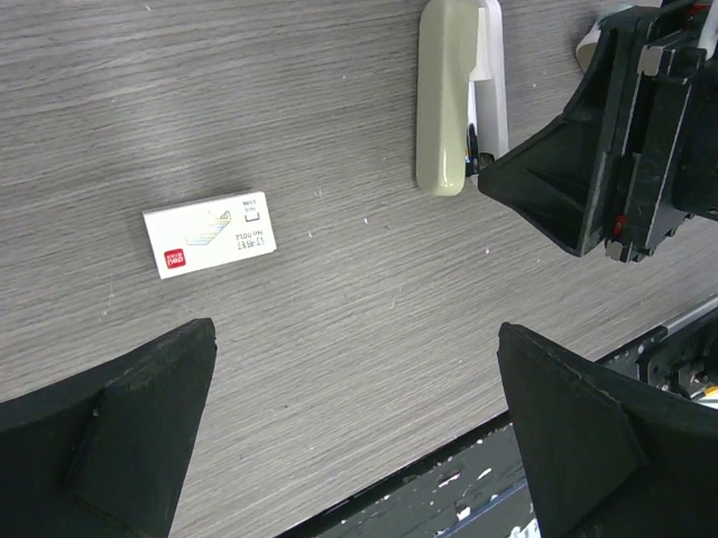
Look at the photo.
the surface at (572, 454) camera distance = 3.8 in
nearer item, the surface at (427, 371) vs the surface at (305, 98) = the surface at (305, 98)
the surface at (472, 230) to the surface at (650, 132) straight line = 5.9 in
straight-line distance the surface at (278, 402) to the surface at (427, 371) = 4.0 in
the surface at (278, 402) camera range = 10.9 in
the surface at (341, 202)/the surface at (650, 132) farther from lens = the surface at (341, 202)
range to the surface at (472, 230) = 12.4 in
